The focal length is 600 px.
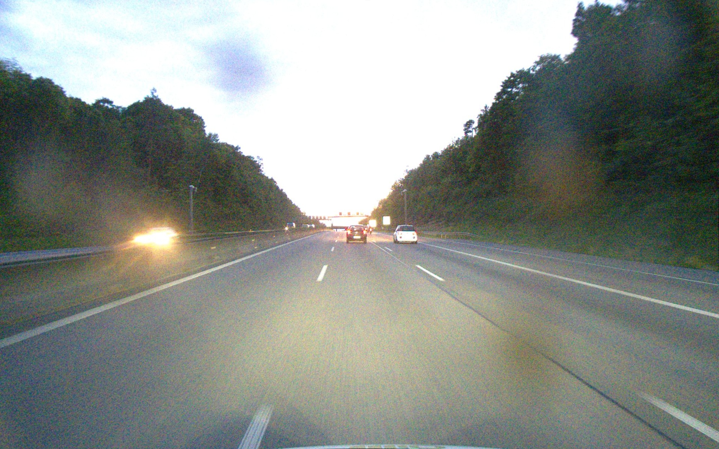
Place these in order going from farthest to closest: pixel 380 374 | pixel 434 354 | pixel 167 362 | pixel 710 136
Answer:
pixel 710 136 > pixel 434 354 > pixel 167 362 > pixel 380 374

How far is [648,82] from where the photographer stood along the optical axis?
4886 centimetres

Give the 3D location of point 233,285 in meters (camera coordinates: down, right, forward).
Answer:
(1.53, -3.26, 14.91)

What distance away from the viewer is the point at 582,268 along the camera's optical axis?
21.9 m

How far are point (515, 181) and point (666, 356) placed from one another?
68052mm

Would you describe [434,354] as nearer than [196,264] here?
Yes

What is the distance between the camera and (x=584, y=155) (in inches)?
2145

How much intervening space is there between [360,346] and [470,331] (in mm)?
1974

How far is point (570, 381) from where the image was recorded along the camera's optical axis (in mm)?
5978

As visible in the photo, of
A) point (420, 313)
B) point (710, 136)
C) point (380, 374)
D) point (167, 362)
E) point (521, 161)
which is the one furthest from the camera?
point (521, 161)

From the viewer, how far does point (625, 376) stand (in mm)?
6153

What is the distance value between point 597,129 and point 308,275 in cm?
4270

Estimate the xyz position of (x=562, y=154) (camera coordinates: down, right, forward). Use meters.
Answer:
(-5.75, 17.96, 55.00)

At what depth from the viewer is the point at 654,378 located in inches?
241

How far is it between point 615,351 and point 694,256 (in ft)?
62.8

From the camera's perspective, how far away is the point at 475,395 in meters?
5.41

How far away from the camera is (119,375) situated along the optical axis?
19.8 ft

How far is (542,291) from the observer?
45.8 feet

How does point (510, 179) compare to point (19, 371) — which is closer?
point (19, 371)

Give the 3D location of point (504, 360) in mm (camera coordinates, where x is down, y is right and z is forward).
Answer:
(1508, 1568, 6830)

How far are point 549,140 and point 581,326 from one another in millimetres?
50869

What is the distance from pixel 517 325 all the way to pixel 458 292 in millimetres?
4698

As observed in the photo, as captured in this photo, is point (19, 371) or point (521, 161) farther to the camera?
point (521, 161)
